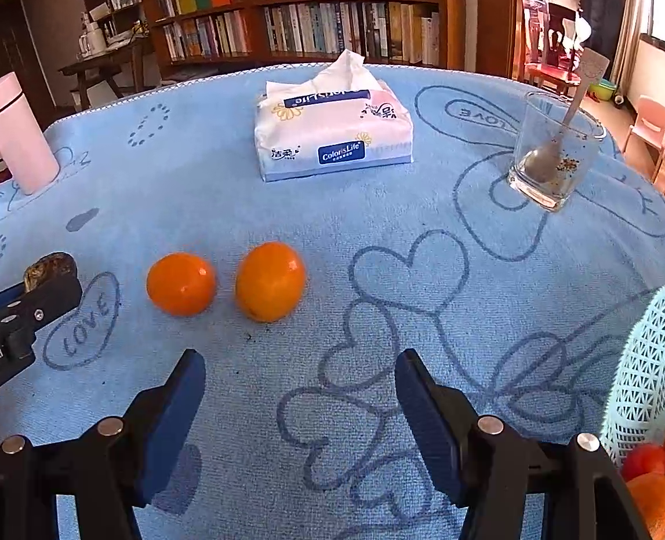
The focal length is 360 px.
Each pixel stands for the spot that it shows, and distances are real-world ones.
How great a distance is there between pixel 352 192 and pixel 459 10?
3.514 feet

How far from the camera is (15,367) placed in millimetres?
85

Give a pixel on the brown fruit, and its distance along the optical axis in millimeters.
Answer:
[47, 265], 148 millimeters

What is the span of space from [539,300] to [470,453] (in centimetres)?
15.4

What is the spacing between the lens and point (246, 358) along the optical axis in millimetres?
180

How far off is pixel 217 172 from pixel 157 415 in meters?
0.26

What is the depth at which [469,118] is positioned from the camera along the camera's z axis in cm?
33.3

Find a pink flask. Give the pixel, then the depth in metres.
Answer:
(17, 141), 0.278 metres

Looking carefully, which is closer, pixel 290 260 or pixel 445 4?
pixel 290 260

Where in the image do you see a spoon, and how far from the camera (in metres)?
[553,159], 0.221 metres

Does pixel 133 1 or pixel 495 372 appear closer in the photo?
pixel 495 372

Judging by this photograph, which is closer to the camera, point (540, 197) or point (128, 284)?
point (128, 284)

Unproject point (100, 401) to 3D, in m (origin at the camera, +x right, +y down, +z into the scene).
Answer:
(-0.130, 0.077, 0.162)

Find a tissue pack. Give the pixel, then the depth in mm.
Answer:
[333,132], 259 mm

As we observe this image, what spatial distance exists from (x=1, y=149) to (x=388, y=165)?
44.8cm

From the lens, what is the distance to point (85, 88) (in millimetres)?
2112

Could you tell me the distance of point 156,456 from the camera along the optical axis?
0.223 feet

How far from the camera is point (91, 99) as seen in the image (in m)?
2.21

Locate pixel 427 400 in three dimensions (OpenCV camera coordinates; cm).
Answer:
(2.6, 3.5, 8.9)

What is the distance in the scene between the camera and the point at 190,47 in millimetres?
1500

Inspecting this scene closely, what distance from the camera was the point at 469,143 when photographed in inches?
12.20
